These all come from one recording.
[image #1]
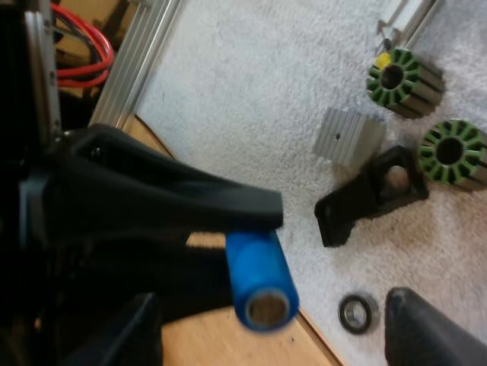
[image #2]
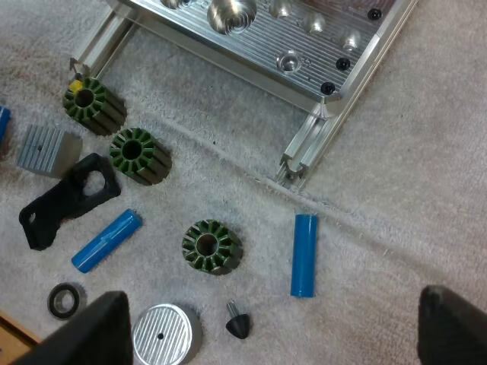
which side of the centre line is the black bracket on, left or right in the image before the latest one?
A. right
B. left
A. right
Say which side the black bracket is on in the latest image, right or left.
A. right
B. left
B. left
